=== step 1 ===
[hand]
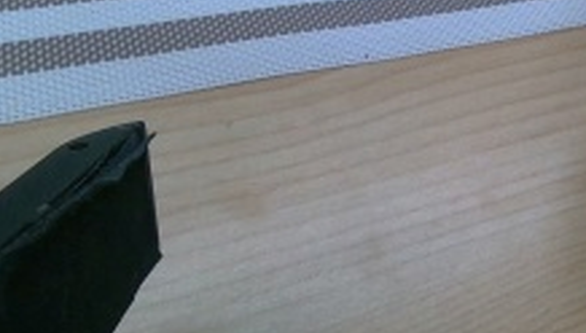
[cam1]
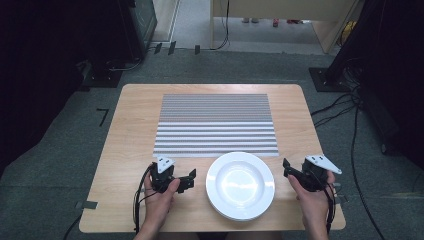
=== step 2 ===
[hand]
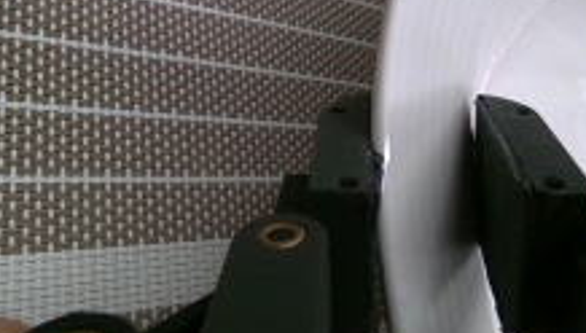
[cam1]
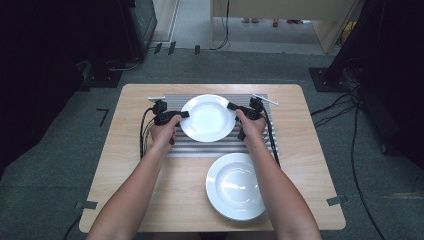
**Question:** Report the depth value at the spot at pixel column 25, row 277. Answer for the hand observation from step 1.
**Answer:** It's 66 millimeters away.

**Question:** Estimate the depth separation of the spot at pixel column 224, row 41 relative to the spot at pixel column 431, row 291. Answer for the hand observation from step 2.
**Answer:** 49 millimeters more distance.

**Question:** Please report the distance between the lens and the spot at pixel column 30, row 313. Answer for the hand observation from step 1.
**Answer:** Somewhere near 67 millimeters.

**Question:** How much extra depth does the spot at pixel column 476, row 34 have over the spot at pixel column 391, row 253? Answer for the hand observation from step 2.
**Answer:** Looks like 23 millimeters.

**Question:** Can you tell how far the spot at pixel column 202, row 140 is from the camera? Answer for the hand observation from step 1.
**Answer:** That's 156 millimeters.

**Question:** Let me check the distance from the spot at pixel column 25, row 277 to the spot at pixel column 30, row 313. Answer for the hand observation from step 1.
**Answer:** 4 millimeters

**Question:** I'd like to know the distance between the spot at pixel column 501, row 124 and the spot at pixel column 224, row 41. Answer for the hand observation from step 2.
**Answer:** Close to 68 millimeters.

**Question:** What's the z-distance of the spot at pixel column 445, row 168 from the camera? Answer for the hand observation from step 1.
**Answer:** Looks like 159 millimeters.

